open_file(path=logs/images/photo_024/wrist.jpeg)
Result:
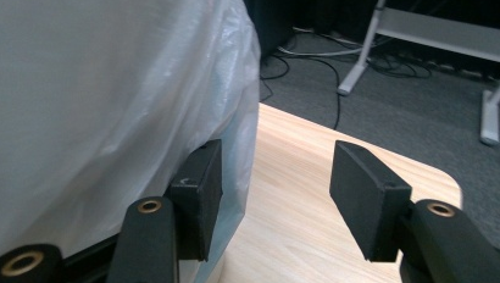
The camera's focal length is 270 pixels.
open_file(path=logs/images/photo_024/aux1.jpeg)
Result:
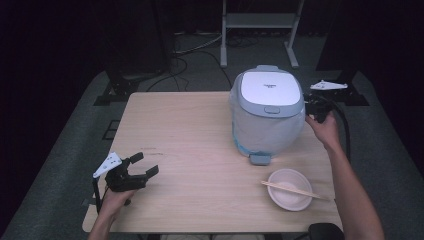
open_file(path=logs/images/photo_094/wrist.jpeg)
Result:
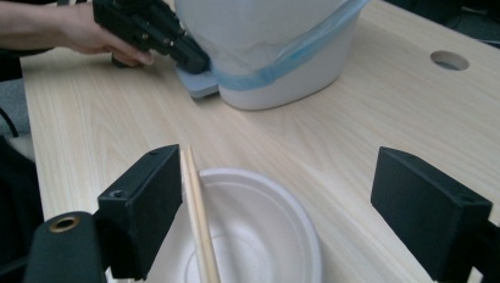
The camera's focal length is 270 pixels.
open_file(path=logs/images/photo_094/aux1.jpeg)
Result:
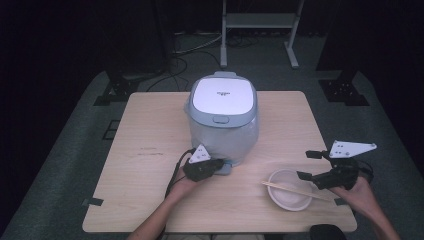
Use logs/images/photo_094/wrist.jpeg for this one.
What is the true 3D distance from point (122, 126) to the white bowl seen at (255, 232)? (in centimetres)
The actual distance between point (122, 126) and the white bowl seen at (255, 232) is close to 19.6 centimeters.

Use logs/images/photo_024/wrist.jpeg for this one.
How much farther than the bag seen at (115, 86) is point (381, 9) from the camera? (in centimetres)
The additional distance from the camera to point (381, 9), beyond the bag seen at (115, 86), is 145.0 centimeters.

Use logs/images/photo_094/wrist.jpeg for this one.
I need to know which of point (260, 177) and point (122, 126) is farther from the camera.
When point (260, 177) and point (122, 126) are compared by camera distance, the farther is point (122, 126).

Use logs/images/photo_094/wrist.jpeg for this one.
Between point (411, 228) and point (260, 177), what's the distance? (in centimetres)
In the real scene, point (411, 228) and point (260, 177) are separated by 12.9 centimeters, point to point.

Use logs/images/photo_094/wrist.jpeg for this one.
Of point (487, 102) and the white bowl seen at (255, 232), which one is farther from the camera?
For the white bowl seen at (255, 232) versus point (487, 102), the deeper object is point (487, 102).

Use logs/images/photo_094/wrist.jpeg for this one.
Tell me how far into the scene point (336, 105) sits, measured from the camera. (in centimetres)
The distance from the camera to point (336, 105) is 31.7 centimeters.

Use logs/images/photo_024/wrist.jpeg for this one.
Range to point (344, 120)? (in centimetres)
In camera coordinates, point (344, 120) has a depth of 143.1 centimeters.

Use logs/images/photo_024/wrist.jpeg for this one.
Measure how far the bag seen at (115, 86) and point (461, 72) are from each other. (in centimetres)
The distance separating the bag seen at (115, 86) and point (461, 72) is roughly 235.0 centimeters.

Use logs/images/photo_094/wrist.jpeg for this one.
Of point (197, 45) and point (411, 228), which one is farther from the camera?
Of point (411, 228) and point (197, 45), the one farther from the camera is point (197, 45).

